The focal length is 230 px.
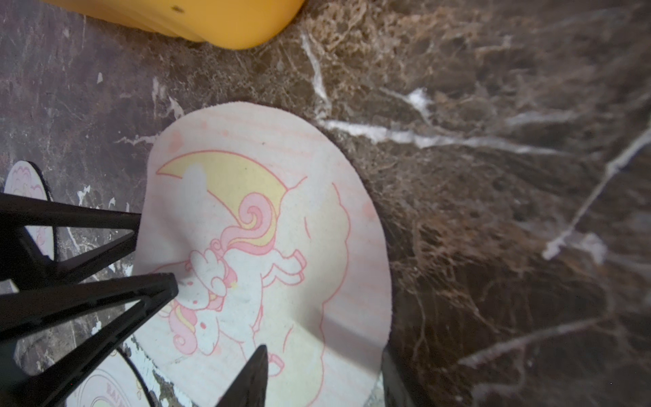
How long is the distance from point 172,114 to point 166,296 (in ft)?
0.36

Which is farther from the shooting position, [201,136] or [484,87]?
[201,136]

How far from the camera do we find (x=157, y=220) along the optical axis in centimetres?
14.9

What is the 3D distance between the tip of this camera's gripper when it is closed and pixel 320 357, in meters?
0.03

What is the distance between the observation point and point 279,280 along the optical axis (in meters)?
0.12

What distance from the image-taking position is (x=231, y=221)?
12.9 centimetres

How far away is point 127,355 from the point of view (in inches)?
7.61

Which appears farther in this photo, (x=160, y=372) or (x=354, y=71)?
(x=160, y=372)

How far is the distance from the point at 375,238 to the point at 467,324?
44mm

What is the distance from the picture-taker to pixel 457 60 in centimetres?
8.4

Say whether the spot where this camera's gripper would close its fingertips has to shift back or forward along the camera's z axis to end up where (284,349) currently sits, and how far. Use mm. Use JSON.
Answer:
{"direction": "forward", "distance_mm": 24}

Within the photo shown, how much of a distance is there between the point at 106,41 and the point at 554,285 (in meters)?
0.32

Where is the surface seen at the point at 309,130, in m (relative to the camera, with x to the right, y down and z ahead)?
(-0.006, -0.033, 0.111)

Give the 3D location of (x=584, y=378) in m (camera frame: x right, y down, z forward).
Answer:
(0.083, 0.052, 0.072)

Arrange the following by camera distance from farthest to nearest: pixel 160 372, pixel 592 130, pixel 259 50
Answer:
pixel 160 372
pixel 259 50
pixel 592 130

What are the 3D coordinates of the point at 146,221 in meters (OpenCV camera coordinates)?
(-0.117, 0.011, 0.151)

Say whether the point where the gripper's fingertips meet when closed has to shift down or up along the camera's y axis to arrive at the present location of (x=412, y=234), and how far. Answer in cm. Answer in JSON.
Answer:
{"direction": "up", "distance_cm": 3.9}

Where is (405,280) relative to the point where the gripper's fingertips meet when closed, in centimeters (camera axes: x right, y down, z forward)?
(2.9, -2.1, 0.0)

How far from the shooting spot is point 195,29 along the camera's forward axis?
97mm

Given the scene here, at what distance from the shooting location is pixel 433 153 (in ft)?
0.29

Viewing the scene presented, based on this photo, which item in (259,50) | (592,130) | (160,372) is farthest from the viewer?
(160,372)

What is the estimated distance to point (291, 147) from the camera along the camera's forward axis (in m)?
0.11

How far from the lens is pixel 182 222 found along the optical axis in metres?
0.14

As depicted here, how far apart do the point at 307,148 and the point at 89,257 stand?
0.16m

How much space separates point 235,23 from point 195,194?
9.0cm

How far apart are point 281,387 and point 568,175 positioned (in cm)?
14.9

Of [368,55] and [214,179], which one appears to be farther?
[214,179]
